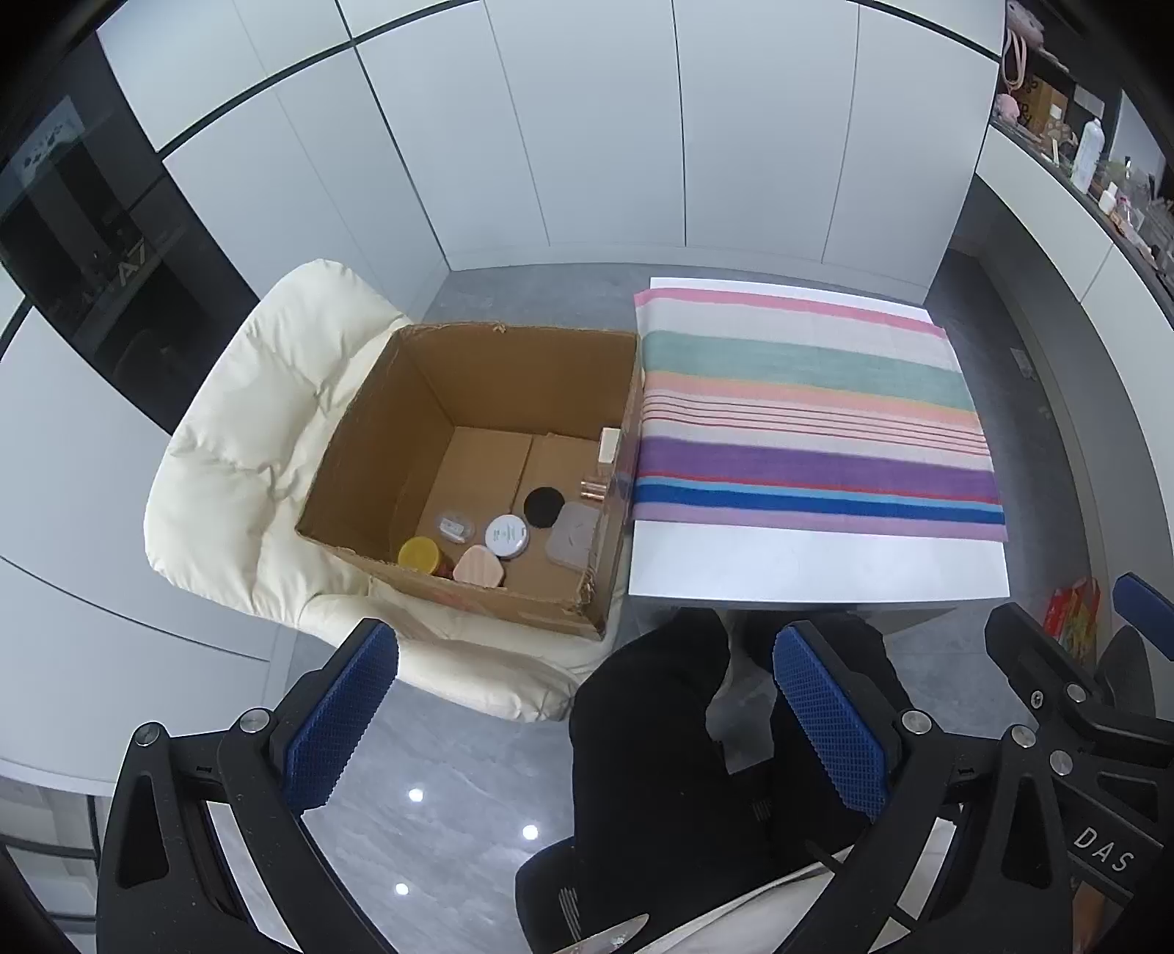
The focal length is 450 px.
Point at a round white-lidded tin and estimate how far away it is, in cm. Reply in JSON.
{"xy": [507, 534], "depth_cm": 56.5}
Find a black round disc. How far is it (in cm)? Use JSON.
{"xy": [544, 507], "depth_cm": 58.7}
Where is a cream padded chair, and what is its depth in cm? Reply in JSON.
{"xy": [243, 412], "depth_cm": 46.4}
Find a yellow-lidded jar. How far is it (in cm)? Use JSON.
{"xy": [419, 552], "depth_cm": 52.1}
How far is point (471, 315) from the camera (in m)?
1.416
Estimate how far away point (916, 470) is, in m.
0.501
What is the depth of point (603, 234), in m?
1.324
